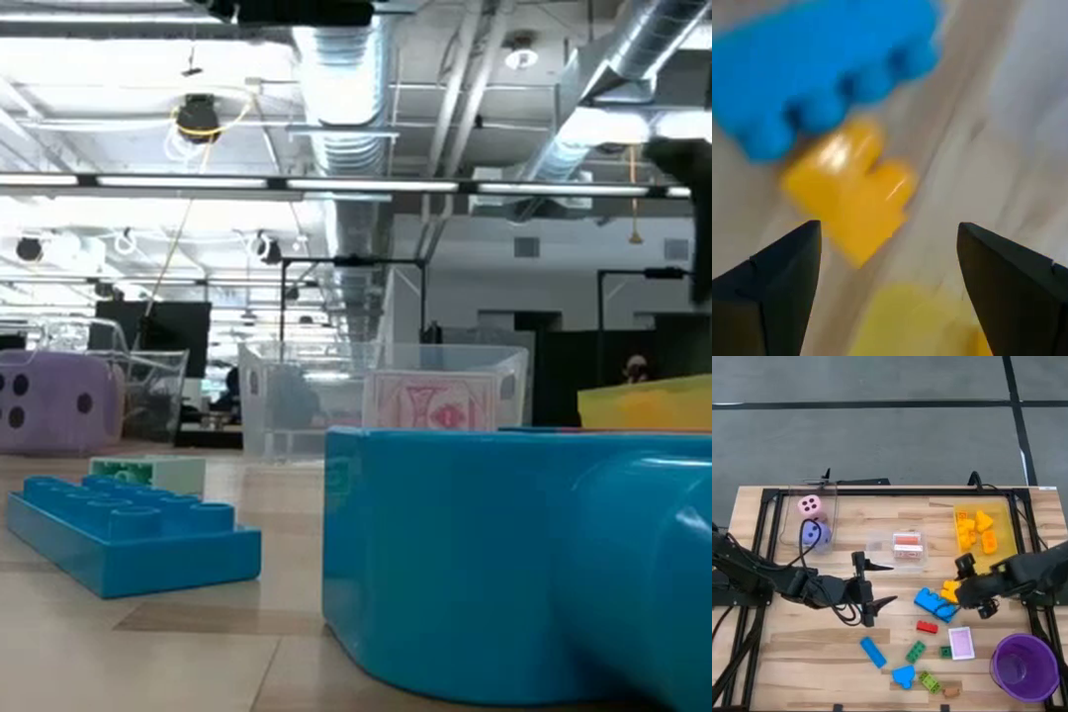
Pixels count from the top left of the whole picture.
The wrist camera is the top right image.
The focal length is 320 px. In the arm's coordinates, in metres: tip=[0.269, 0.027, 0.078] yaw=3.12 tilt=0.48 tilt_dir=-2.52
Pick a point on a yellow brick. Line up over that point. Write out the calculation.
Yellow brick: at (851, 194)
Spot straight below the gripper: (835, 208)
Gap right in the image ≈ 0.009 m
Gap up in the image ≈ 0.007 m
Image right, in the arm's axes = (cos(yaw), sin(yaw)) = (cos(3.12), sin(3.12)) = (-1.000, 0.022)
Image up, in the arm's axes = (-sin(yaw), cos(yaw)) = (-0.022, -1.000)
Move = gap right * image right + gap up * image up = 0.009 * (-1.000, 0.022) + 0.007 * (-0.022, -1.000) = (-0.009, -0.007) m
Goal = tip + move = (0.269, 0.027) + (-0.009, -0.007) = (0.260, 0.020) m
Distance to move = sqrt((-0.009)^2 + (-0.007)^2) = 0.011 m
Already lined up (within 0.02 m)? 0.011 < 0.02, so yes
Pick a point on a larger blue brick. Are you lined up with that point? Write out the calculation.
Larger blue brick: at (809, 62)
Spot straight below the gripper: (835, 208)
Gap right in the image ≈ -0.013 m
Gap up in the image ≈ 0.072 m
Image right, in the arm's axes = (cos(yaw), sin(yaw)) = (cos(3.12), sin(3.12)) = (-1.000, 0.022)
Image up, in the arm's axes = (-sin(yaw), cos(yaw)) = (-0.022, -1.000)
Move = gap right * image right + gap up * image up = -0.013 * (-1.000, 0.022) + 0.072 * (-0.022, -1.000) = (0.011, -0.072) m
Goal = tip + move = (0.269, 0.027) + (0.011, -0.072) = (0.280, -0.045) m
Distance to move = sqrt(0.011^2 + (-0.072)^2) = 0.073 m
Lined up (within 0.02 m)? 0.073 >= 0.02, so no
